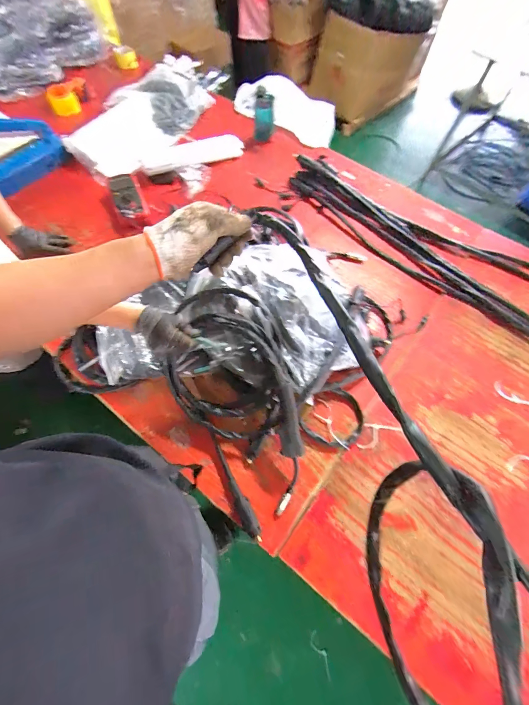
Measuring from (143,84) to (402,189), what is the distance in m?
1.101

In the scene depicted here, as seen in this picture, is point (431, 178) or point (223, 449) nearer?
point (223, 449)

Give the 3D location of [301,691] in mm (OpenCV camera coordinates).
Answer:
(131, 1200, 1114)

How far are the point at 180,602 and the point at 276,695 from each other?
1.107 m

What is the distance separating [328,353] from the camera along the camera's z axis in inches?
28.07

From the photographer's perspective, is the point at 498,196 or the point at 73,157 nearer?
the point at 73,157

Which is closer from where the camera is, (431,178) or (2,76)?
(2,76)

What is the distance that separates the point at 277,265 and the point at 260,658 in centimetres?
147.9

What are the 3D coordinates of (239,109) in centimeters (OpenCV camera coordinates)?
(-10.6, -102.1, 129.0)

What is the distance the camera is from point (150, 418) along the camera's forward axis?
733 millimetres

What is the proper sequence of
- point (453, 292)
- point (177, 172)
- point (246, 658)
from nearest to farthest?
point (453, 292), point (177, 172), point (246, 658)

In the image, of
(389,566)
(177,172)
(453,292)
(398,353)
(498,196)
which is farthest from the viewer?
(498,196)

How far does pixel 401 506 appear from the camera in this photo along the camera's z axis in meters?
0.677

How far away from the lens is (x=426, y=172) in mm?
2298

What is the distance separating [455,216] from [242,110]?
95.6 cm

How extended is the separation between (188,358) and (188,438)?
0.612 ft

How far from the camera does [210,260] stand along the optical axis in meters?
0.424

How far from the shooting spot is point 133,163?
4.385 ft

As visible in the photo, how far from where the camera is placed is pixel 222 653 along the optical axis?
1.267 meters

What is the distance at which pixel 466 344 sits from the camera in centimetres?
86.4

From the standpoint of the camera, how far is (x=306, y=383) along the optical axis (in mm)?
687

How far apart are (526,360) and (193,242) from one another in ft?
3.041

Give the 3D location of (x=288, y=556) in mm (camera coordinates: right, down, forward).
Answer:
(49, 418, 640)
